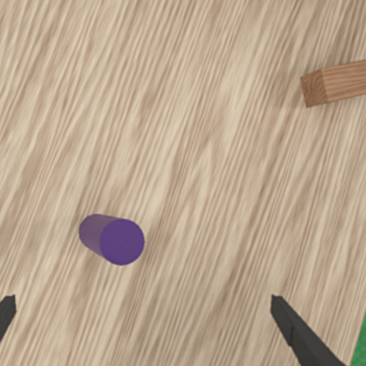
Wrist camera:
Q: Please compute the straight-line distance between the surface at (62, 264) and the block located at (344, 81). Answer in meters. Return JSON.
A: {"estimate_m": 0.294}
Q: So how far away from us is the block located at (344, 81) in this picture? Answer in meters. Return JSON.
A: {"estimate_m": 0.411}
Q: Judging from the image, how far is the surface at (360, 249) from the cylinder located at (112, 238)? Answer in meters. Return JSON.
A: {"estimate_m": 0.284}
